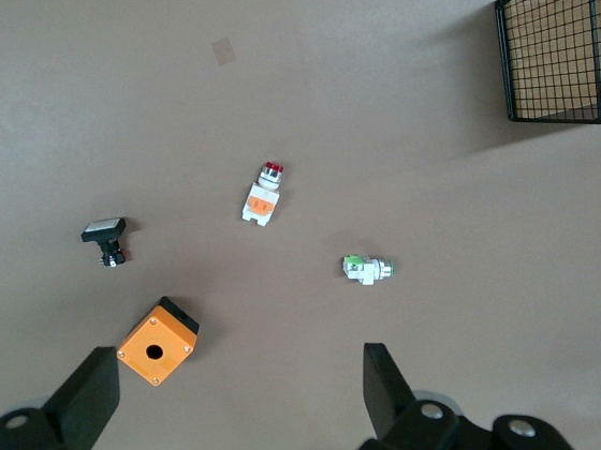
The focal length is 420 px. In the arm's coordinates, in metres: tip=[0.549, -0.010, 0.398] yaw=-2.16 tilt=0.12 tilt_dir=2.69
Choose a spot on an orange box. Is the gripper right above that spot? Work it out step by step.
Orange box: at (162, 342)
Where the gripper would land: (256, 182)
Error right in the picture ≈ -0.127 m
Error up in the picture ≈ -0.200 m
Picture right, in the arm's axes = (cos(yaw), sin(yaw)) = (cos(-2.16), sin(-2.16)) = (-0.556, -0.831)
Picture up, in the arm's axes = (-sin(yaw), cos(yaw)) = (0.831, -0.556)
Move = error right · picture right + error up · picture up = -0.127 · (-0.556, -0.831) + (-0.200) · (0.831, -0.556) = (-0.096, 0.217) m
New position = tip + move = (0.549, -0.010) + (-0.096, 0.217) = (0.453, 0.207) m
Distance to move = √((-0.096)² + 0.217²) = 0.237 m
Lined up (within 0.02 m)? 0.237 ≥ 0.02, so no
